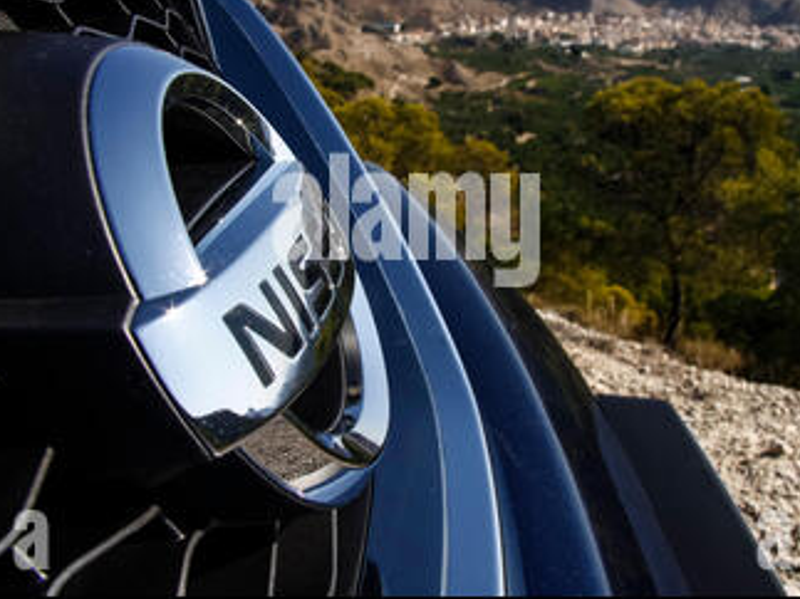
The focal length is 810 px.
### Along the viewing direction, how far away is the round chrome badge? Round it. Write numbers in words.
Twenty centimetres

